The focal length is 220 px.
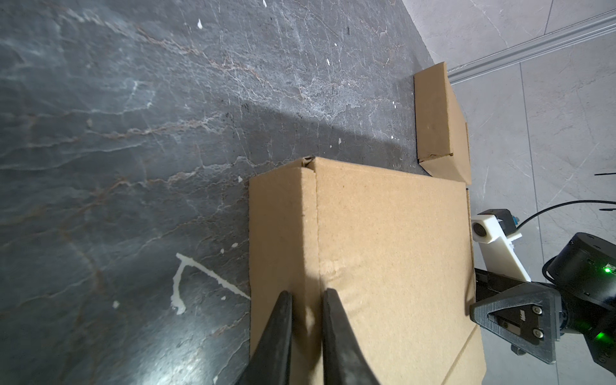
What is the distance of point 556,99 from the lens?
22.29 inches

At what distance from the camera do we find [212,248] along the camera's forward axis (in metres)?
0.110

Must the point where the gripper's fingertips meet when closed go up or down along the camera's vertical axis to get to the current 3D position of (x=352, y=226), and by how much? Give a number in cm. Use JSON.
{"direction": "up", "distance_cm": 2.9}

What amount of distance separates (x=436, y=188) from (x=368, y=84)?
13.8cm

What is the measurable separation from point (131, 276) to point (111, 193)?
3.2cm

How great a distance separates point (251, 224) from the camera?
12.3cm

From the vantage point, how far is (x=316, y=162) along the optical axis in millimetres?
102

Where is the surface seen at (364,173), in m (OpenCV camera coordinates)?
(0.034, -0.005, 0.130)

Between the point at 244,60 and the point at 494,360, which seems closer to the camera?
the point at 244,60

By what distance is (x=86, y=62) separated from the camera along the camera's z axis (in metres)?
0.081

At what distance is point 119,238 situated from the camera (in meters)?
0.085

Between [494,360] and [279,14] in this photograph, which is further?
[494,360]

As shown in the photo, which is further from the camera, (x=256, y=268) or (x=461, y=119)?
(x=461, y=119)

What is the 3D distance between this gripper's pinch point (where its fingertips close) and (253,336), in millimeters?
47

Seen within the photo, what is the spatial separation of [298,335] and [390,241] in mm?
80

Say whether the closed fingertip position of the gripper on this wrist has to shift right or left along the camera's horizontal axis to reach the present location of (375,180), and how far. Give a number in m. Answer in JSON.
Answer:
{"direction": "right", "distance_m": 0.044}

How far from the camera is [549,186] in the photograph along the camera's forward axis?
0.571 meters

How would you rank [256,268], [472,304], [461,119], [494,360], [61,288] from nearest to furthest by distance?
[61,288] < [256,268] < [472,304] < [461,119] < [494,360]

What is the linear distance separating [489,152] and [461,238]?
1.892ft

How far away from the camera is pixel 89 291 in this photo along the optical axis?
77mm

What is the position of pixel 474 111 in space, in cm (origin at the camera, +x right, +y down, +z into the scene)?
(52.7, -20.8, 67.9)

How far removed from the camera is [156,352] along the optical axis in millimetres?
90

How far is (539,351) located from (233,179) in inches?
13.09

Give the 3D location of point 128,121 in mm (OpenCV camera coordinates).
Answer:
(-74, -24, 89)

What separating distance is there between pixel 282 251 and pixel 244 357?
67mm

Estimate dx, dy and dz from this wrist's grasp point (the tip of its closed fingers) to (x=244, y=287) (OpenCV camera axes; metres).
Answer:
(-0.035, 0.005, 0.028)

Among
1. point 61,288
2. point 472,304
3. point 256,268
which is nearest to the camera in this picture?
point 61,288
